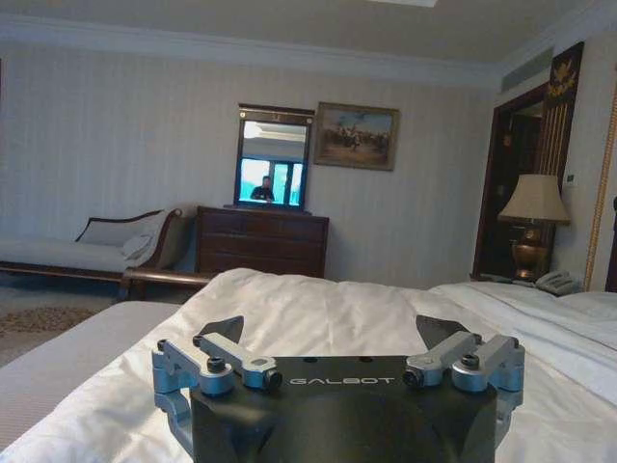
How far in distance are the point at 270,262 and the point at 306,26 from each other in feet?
6.511

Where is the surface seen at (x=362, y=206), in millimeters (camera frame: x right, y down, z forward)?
(514, -283, 3705)

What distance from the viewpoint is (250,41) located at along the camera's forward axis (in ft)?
11.514

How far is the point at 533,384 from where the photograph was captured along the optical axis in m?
0.870

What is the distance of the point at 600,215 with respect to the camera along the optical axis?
2.205 metres

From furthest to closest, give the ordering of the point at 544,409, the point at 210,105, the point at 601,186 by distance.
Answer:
the point at 210,105
the point at 601,186
the point at 544,409

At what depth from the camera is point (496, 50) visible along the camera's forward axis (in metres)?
3.268

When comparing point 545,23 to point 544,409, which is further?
point 545,23

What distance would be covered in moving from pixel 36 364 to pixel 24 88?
3523 millimetres

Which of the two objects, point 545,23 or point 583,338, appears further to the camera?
point 545,23

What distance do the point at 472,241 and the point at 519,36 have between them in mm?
1806

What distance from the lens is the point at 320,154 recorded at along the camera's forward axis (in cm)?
364.7

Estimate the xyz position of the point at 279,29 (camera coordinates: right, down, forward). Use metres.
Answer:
(-0.262, -1.760, 3.230)

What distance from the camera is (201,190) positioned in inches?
143.54

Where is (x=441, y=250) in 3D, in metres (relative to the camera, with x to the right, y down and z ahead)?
(1.293, 0.140, 3.755)

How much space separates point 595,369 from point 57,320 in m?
2.901

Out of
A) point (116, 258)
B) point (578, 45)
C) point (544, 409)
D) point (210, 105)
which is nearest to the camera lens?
point (544, 409)

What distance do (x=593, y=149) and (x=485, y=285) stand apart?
1288mm

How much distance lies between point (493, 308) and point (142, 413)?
122.5 centimetres

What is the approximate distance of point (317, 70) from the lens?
3584mm

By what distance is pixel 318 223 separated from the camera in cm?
324.5

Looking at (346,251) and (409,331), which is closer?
(409,331)

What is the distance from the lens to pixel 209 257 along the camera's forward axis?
10.693 feet
